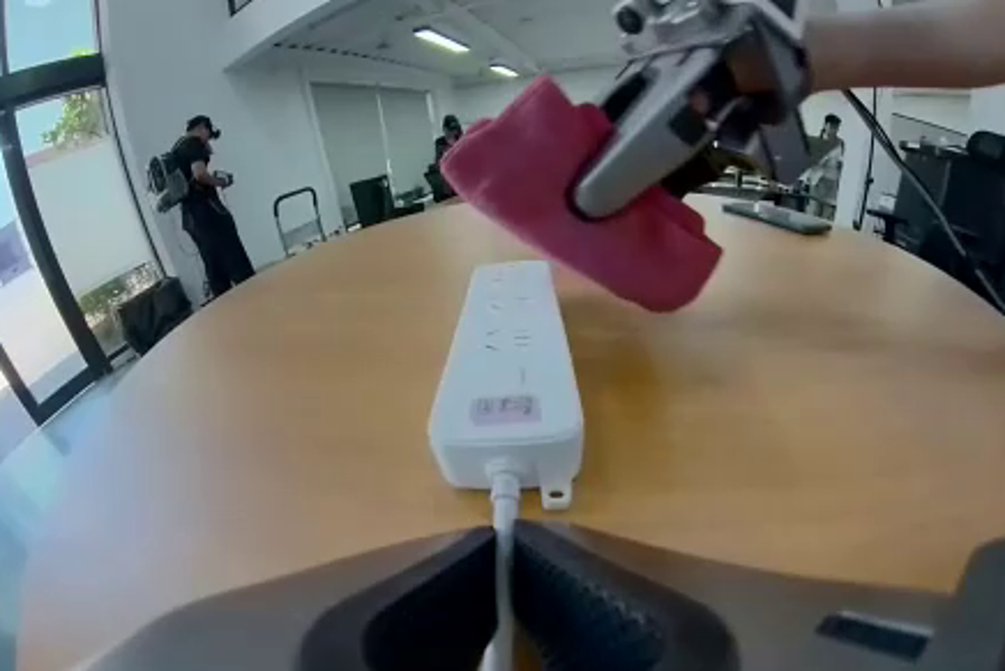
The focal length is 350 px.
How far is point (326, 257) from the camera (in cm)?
49.4
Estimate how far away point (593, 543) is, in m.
0.09
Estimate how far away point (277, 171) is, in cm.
325.5
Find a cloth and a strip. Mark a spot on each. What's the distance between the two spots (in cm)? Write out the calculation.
Cloth: at (561, 187), depth ~ 15.4 cm
Strip: at (508, 374), depth ~ 13.8 cm
Gap across the image ~ 9.1 cm
Depth gap = 15.4 - 13.8 = 1.6 cm
Distance = sqrt(gap across the image**2 + depth gap**2) = sqrt(9.1**2 + 1.6**2) = 9.2 cm
